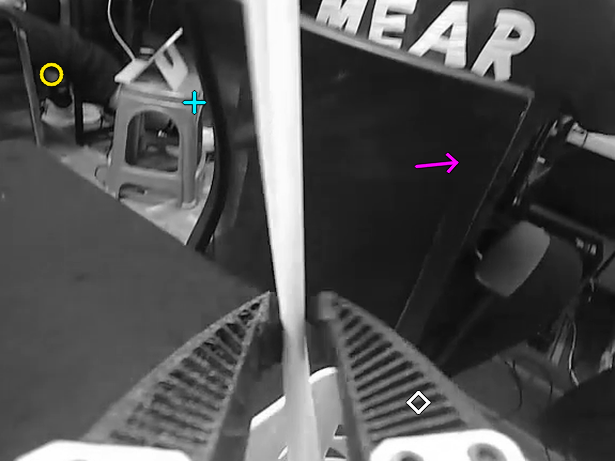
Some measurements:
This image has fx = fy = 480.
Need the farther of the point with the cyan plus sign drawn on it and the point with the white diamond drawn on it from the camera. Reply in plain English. That's the point with the cyan plus sign drawn on it.
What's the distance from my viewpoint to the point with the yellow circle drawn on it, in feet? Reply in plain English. The depth is 6.7ft.
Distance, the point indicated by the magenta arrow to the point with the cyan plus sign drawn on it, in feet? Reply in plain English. I get 4.5ft.
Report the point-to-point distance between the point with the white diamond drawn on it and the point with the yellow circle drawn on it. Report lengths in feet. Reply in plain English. It comes to 7.6ft.
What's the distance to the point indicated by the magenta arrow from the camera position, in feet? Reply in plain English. Its depth is about 1.7ft.
